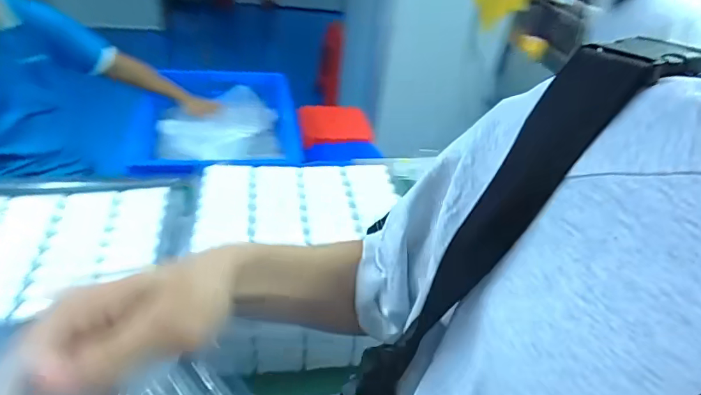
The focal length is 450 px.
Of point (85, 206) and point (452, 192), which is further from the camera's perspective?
point (85, 206)

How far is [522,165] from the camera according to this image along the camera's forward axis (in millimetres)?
220

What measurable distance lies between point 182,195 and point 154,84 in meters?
0.94

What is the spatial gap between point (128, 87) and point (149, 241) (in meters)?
0.95

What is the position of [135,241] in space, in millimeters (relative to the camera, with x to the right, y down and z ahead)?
(-327, 68, 686)

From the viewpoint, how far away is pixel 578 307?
0.19 m

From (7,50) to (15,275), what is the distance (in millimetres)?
922

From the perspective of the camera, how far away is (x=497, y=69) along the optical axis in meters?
2.55

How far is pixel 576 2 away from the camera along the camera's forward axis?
2358 millimetres

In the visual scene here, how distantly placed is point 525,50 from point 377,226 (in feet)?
7.87

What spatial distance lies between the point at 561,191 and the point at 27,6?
5.138 feet

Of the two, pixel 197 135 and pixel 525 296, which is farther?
pixel 197 135

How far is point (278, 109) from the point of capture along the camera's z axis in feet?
5.86

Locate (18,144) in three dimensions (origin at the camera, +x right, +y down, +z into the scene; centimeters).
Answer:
(-93.7, -15.0, 127.1)

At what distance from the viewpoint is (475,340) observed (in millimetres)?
245

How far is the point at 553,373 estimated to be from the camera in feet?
0.67

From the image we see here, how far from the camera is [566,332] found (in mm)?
198

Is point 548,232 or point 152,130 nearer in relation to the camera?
point 548,232

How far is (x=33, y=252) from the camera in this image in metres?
0.65

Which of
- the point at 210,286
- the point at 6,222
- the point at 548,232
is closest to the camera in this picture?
the point at 548,232

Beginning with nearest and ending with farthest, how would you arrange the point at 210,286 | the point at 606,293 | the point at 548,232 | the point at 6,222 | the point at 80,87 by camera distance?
the point at 606,293
the point at 548,232
the point at 210,286
the point at 6,222
the point at 80,87

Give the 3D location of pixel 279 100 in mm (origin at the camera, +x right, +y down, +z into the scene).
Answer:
(-290, -400, 1852)

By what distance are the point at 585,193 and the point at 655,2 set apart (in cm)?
142.9
